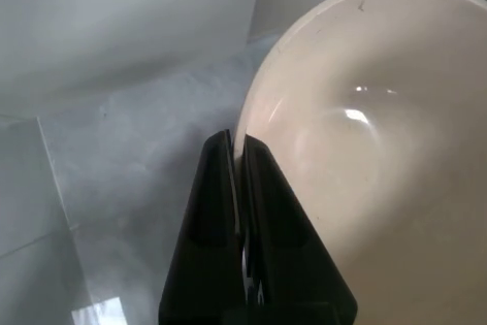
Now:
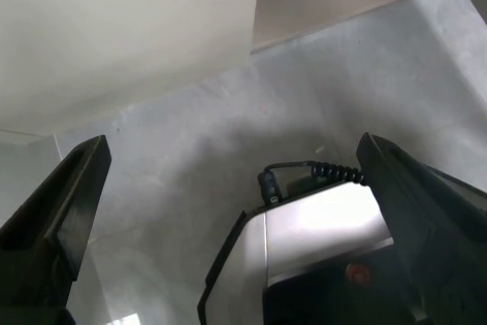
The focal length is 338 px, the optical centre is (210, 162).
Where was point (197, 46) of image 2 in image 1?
[192, 36]
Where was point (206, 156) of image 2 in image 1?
[195, 146]
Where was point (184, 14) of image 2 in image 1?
[180, 3]
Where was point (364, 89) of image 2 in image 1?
hidden
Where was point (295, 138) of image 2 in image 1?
hidden
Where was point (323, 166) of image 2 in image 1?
moved
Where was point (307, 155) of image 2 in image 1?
hidden
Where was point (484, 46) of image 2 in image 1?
hidden
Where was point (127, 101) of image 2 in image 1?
[116, 87]
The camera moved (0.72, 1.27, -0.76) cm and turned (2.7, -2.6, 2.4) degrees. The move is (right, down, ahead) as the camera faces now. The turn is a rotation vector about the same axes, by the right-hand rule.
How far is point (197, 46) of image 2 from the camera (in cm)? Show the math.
Match in image 1: (192, 36)
Lens distortion: small
With the camera's turn undone = (192, 36) rotated by (-2.7, 2.6, -2.4) degrees = (203, 55)
Disparity in y = 55 - 46 = 9 px, too small to triangulate
Depth by eye: about 44.7 cm
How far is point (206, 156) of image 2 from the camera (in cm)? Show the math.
Match in image 1: (195, 146)
Lens distortion: small
With the camera's turn undone = (195, 146) rotated by (-2.7, 2.6, -2.4) degrees = (210, 162)
Disparity in y = 162 - 156 = 6 px, too small to triangulate
Depth by eye: about 69.6 cm
